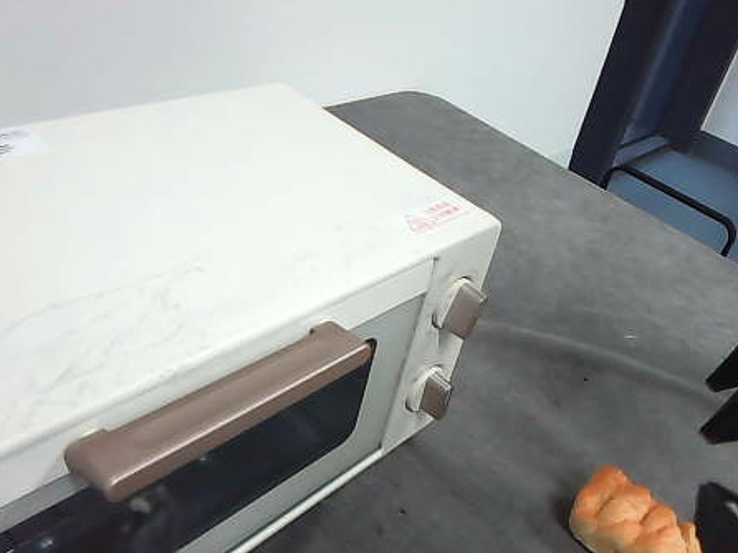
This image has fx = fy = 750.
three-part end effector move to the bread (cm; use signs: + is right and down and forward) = (13.5, 24.2, 33.0)
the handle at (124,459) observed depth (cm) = 27.4
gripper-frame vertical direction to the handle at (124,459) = down
